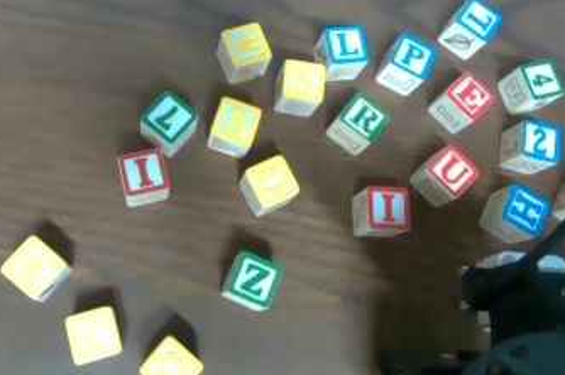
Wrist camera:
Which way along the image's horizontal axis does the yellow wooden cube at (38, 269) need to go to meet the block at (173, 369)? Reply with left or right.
right
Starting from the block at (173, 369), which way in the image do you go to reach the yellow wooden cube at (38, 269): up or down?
up
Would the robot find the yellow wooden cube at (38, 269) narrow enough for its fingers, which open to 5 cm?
Yes.
